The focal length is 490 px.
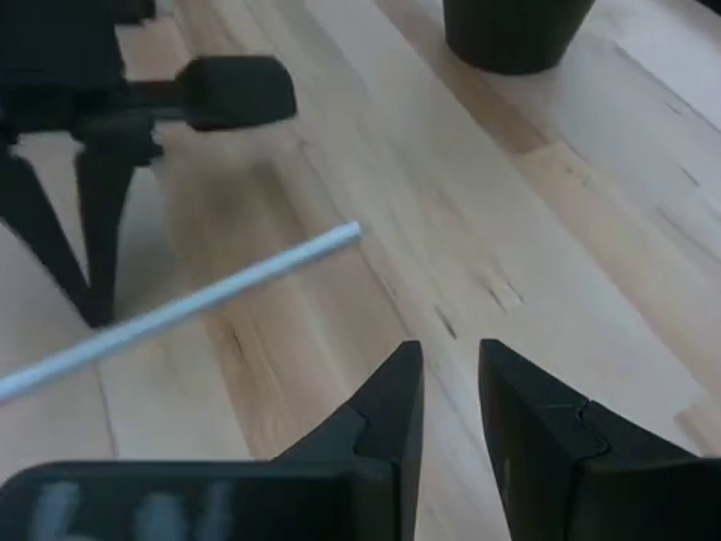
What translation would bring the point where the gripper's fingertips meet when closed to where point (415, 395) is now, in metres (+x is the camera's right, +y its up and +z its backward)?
(-0.012, -0.001, 0.032)

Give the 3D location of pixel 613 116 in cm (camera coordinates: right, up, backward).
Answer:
(15.3, 9.3, -28.2)

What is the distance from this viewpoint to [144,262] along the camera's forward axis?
236mm

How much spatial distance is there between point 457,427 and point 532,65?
9.06 inches

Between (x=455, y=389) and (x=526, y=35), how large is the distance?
0.692 feet

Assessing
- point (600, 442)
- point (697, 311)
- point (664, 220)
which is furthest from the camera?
point (664, 220)

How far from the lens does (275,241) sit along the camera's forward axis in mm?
240

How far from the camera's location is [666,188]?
25.1cm

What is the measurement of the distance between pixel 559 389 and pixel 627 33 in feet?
1.148

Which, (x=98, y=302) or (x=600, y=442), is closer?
(x=600, y=442)

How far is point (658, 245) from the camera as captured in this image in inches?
9.11

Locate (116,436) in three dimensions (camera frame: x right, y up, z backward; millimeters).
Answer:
(-93, -63, -193)

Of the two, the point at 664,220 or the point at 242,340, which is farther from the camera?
the point at 664,220

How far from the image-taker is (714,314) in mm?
210

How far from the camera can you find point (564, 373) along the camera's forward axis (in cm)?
19.9

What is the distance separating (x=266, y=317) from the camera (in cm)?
21.8

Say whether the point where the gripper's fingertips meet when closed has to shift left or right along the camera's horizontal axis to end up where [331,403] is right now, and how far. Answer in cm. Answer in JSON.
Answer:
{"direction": "left", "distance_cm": 3.2}

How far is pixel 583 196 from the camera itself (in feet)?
0.820

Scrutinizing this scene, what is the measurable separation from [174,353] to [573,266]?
0.184m

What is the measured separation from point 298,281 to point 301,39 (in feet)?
0.613

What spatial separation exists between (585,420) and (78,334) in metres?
0.214

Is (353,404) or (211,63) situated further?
(211,63)

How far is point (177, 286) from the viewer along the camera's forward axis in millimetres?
228

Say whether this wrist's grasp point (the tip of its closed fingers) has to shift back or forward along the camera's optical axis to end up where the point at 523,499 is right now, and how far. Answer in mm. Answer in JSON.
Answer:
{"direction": "back", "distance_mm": 34}

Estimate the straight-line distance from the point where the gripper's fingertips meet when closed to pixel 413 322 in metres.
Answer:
0.107

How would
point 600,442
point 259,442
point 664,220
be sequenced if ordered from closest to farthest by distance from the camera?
point 600,442
point 259,442
point 664,220

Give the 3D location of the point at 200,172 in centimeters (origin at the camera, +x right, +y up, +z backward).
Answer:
(-8.3, 5.2, -26.5)
